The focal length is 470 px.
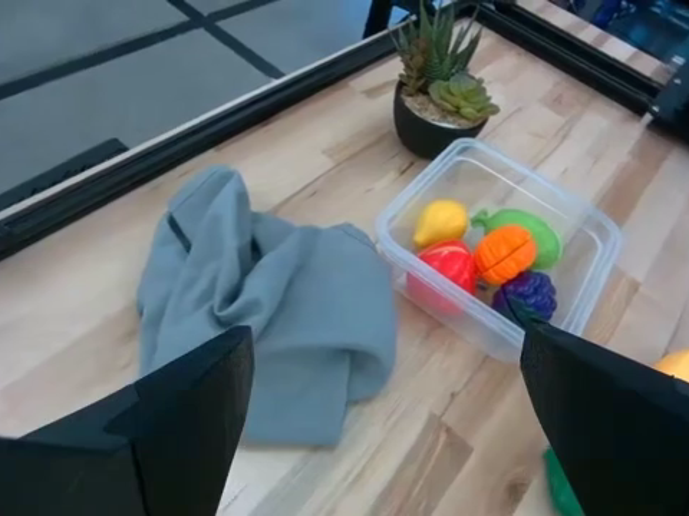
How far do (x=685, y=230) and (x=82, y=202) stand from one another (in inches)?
24.53

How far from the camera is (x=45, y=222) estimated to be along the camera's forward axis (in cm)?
36.7

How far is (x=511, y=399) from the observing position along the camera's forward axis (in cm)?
36.6

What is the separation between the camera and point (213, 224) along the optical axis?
1.075 ft

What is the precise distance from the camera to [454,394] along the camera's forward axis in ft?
1.181

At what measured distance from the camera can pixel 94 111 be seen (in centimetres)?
161.7

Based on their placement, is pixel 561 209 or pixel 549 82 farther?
pixel 549 82

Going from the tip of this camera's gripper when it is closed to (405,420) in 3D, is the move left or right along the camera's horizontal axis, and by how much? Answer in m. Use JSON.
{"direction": "right", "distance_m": 0.035}

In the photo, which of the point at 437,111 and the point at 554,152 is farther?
the point at 554,152

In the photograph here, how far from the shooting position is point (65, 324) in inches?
13.21

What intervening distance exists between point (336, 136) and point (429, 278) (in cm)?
23.8

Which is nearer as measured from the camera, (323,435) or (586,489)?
(586,489)

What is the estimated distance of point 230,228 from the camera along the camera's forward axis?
0.321 m

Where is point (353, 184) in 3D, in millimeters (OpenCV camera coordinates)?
(9, -75, 473)

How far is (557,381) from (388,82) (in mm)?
553

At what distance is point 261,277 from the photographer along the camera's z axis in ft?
1.003

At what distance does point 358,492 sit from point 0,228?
32.2cm

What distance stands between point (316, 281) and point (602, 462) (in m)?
0.280

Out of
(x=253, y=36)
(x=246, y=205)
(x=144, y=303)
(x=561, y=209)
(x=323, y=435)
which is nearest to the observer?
(x=323, y=435)

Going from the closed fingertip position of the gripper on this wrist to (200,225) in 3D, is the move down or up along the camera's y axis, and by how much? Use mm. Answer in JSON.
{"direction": "up", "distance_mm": 43}

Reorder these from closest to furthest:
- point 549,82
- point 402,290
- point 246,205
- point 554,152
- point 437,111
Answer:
point 246,205 → point 402,290 → point 437,111 → point 554,152 → point 549,82

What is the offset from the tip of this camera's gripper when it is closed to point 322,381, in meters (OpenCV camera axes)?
(-0.025, 0.065, 0.207)

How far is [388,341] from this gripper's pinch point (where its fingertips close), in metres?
0.224

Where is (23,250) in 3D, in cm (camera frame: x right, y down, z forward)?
(-25.3, -0.6, 36.2)

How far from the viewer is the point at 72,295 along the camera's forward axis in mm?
349

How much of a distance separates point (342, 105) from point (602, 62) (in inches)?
16.83

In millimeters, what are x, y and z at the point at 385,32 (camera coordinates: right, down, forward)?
(55, -305, 627)
